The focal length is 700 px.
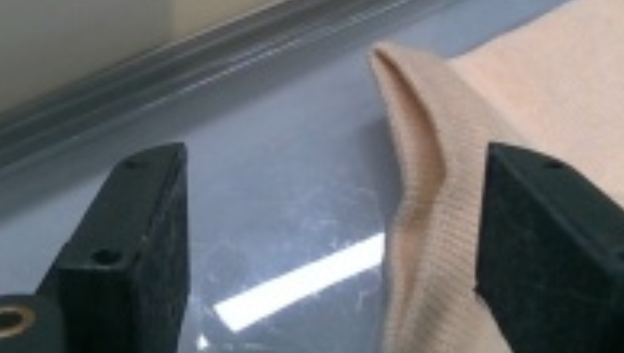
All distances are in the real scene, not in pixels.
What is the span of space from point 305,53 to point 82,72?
5.3cm

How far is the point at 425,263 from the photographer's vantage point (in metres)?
0.111

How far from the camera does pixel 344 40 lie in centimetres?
17.4

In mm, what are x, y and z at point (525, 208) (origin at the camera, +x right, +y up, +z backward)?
(25, -4, -83)

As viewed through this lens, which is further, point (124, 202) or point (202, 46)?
point (202, 46)

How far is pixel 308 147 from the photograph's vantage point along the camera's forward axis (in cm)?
15.5

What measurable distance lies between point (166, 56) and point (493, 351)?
9.5cm

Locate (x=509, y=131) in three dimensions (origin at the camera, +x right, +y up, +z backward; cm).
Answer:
(3.9, 0.9, -14.2)

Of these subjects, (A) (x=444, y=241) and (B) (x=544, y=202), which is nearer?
(B) (x=544, y=202)

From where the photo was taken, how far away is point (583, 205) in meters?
0.078

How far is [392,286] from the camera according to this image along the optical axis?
0.422ft

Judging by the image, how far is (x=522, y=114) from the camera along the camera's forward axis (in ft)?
0.513

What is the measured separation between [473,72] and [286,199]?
0.053 metres

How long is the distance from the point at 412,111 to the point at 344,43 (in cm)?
4.8

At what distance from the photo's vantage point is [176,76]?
0.159 m

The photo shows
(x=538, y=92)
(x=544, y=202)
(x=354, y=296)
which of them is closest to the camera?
(x=544, y=202)

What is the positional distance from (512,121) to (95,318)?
10.9cm

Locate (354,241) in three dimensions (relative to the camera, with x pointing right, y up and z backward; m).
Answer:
(0.008, -0.013, -0.143)

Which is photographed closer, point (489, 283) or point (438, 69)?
point (489, 283)

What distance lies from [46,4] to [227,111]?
0.150 feet

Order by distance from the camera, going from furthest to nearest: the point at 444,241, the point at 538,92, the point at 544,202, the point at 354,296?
the point at 538,92 > the point at 354,296 > the point at 444,241 > the point at 544,202

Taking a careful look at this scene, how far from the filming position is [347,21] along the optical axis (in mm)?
177

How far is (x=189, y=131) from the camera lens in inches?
6.04
